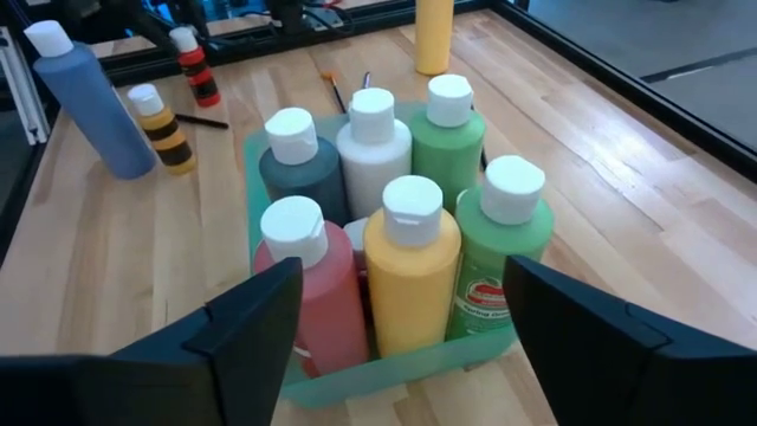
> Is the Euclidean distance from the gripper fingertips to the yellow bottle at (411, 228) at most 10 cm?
Yes.
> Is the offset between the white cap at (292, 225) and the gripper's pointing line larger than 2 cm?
Yes.
